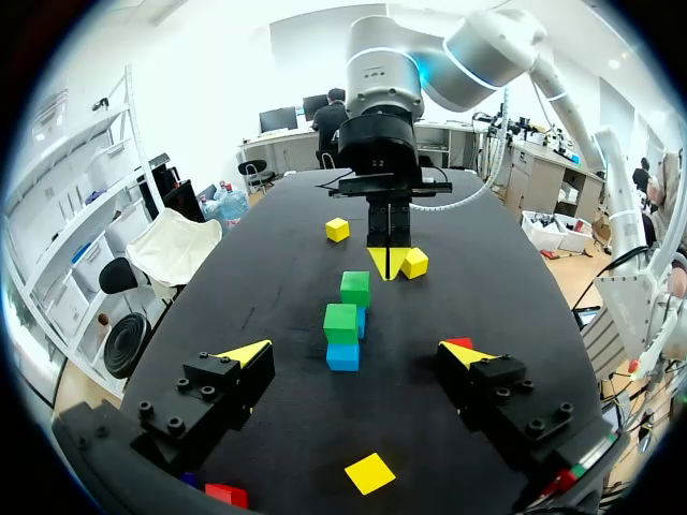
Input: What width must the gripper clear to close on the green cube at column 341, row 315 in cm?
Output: That'd be about 3.2 cm.
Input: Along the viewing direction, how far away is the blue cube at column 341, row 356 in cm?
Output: Maybe 21.0 cm.
